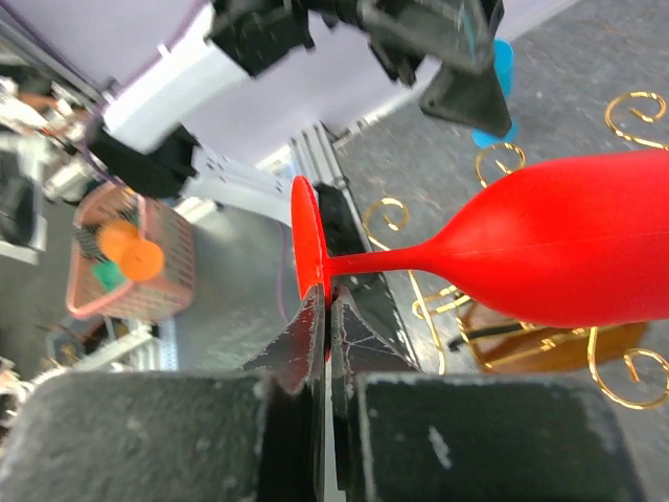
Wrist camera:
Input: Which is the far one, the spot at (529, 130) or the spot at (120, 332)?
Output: spot at (120, 332)
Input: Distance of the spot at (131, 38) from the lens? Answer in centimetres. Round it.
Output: 66
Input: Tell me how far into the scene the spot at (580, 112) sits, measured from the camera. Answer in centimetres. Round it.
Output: 66
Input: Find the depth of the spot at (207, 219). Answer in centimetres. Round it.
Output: 96
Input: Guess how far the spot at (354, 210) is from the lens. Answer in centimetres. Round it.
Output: 79
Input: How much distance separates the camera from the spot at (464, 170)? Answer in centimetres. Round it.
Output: 71
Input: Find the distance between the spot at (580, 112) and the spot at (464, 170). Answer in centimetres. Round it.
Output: 20
